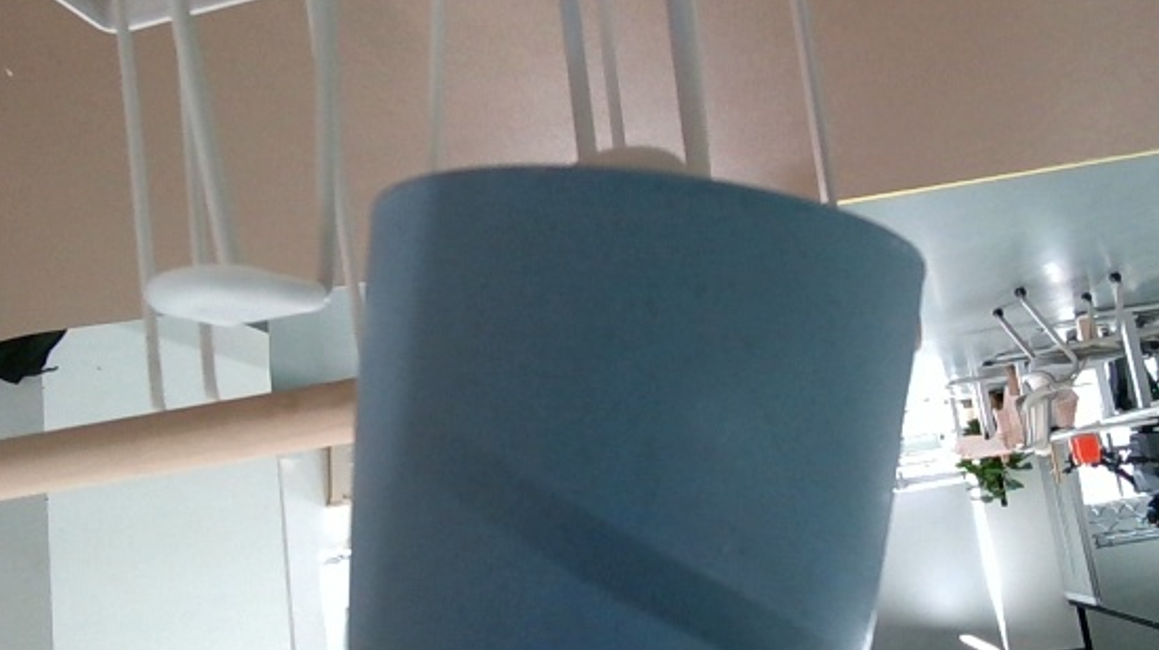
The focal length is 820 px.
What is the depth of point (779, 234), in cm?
7.7
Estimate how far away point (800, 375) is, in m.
0.081
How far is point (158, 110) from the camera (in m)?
0.343
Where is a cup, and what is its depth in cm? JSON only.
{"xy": [619, 539], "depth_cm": 7.8}
